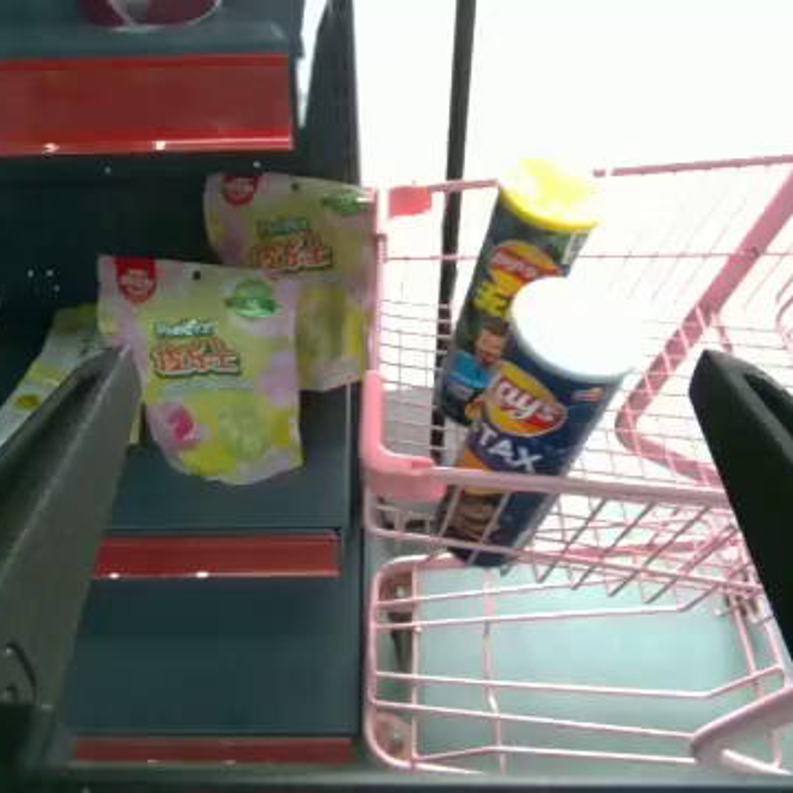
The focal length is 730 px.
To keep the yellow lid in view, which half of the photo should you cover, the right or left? Left
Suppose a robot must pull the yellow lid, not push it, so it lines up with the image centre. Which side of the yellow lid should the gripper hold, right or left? Left
